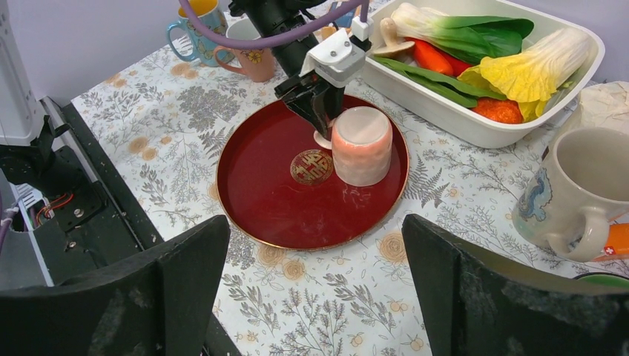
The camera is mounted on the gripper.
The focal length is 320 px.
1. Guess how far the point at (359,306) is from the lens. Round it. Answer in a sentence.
From the lens, the point at (359,306) is about 40 cm away.
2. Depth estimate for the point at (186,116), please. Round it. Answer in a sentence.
The distance between the lens and the point at (186,116) is 63 cm.
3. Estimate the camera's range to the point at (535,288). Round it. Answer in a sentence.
The estimated depth of the point at (535,288) from the camera is 6 cm.
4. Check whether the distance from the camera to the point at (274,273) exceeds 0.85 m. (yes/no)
no
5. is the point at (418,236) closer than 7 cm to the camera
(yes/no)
no
